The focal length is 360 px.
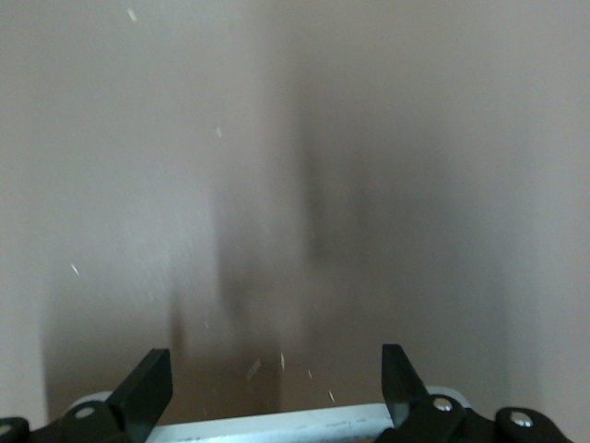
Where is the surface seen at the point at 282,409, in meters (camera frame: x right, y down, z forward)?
(-0.012, 0.142, 0.275)

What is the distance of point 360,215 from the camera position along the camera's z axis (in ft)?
0.914

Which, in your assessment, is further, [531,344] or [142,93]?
[531,344]

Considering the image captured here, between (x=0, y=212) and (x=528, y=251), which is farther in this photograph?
(x=528, y=251)

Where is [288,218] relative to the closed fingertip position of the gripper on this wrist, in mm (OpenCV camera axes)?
(3, -68, 109)

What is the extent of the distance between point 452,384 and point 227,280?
0.200 meters

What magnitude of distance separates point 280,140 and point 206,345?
164mm

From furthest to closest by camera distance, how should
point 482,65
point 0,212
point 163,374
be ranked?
1. point 482,65
2. point 0,212
3. point 163,374

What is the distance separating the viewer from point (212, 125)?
0.871ft

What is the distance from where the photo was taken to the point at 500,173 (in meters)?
0.289

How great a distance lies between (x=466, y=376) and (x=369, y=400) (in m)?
0.083

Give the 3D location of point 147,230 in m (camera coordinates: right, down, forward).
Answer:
(-0.111, 0.003, 0.262)

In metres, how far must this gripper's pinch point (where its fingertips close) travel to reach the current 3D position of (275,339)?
0.113

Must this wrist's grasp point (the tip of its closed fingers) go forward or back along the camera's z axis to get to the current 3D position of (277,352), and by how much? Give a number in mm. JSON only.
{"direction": "forward", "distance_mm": 110}

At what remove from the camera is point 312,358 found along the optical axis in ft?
0.909

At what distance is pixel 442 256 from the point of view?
28.6 cm

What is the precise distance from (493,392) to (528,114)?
23.0cm

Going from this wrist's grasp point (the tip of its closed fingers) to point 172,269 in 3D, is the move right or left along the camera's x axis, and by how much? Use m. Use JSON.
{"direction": "left", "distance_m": 0.083}

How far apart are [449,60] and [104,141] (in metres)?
0.272

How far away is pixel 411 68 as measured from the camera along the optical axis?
0.280 meters

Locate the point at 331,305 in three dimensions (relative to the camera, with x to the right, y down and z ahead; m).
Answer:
(0.026, 0.062, 0.278)

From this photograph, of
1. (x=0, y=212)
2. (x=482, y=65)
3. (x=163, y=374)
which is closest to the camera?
(x=163, y=374)

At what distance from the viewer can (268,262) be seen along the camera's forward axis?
0.893 ft

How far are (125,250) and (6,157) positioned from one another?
105 mm

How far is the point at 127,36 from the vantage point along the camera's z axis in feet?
0.844

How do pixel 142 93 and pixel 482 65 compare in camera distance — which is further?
pixel 482 65

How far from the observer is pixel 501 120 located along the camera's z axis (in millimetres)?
289
